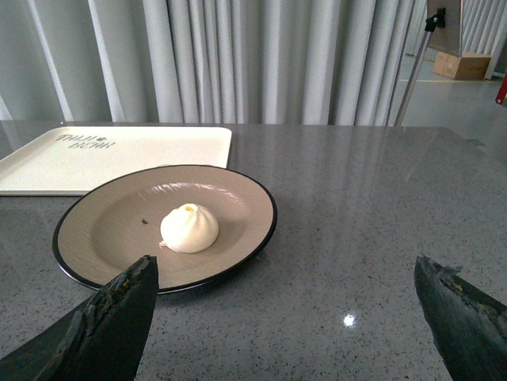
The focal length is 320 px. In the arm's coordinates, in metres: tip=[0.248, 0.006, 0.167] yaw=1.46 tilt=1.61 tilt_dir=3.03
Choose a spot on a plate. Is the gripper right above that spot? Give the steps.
Plate: pixel (109, 228)
Spot straight below the gripper: below the picture
Error right in the picture ≈ -0.167 m
Error up in the picture ≈ 0.203 m
Picture right, in the arm's axes = (cos(yaw), sin(yaw)) = (cos(1.46), sin(1.46)) = (0.111, 0.994)
Picture up, in the arm's axes = (-sin(yaw), cos(yaw)) = (-0.994, 0.111)
Move = error right · picture right + error up · picture up = -0.167 · (0.111, 0.994) + 0.203 · (-0.994, 0.111) = (-0.220, -0.143) m
Target = tip + move = (0.248, 0.006) + (-0.220, -0.143) = (0.028, -0.137) m
Distance to move = √((-0.220)² + (-0.143)²) = 0.262 m
Lined up (within 0.02 m)? 0.262 ≥ 0.02, so no
